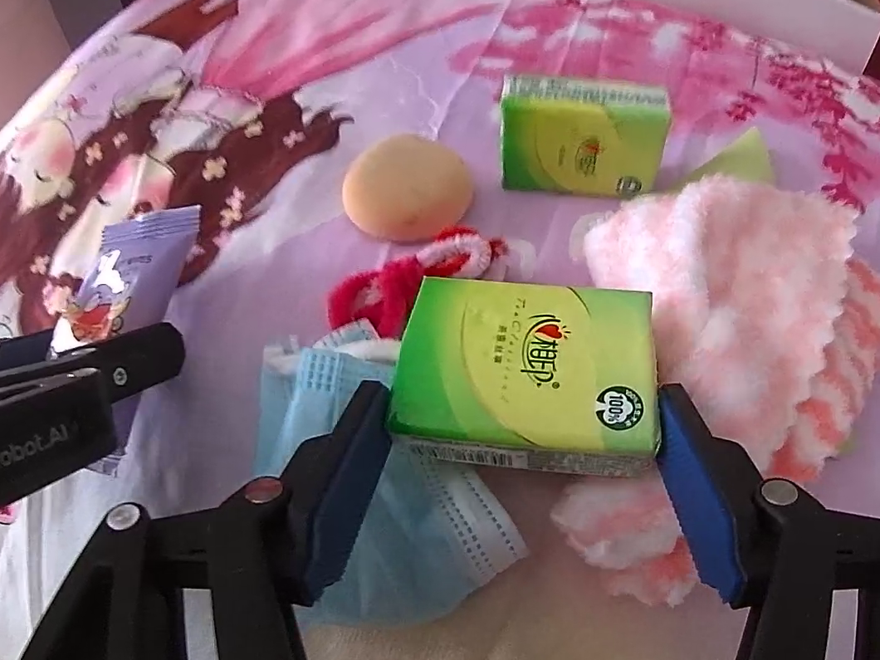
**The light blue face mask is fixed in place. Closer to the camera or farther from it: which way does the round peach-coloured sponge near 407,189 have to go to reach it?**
closer

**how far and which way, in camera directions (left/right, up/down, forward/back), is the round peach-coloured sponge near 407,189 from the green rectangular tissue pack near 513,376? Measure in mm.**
left by 41 millimeters, up by 53 millimeters and forward by 74 millimeters

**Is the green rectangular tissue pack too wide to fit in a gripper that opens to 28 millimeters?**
yes

